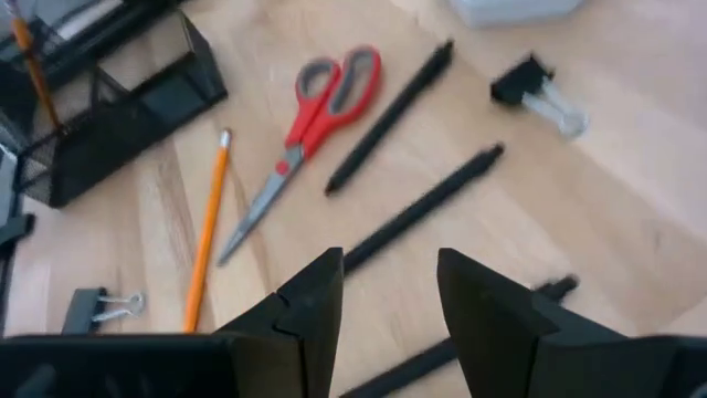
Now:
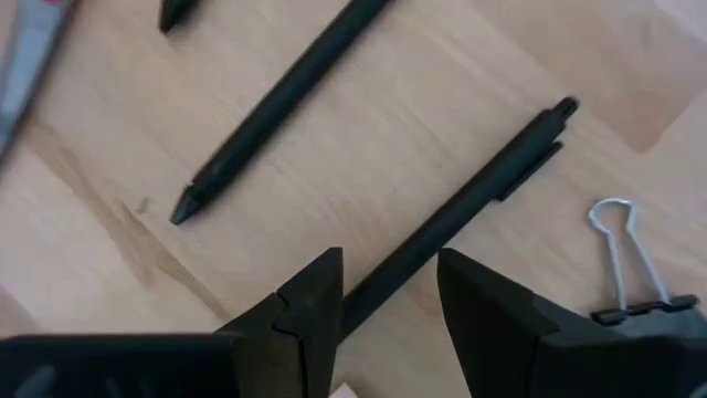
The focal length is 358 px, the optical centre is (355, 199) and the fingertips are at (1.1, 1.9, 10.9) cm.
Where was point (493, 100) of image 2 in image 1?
[511, 263]
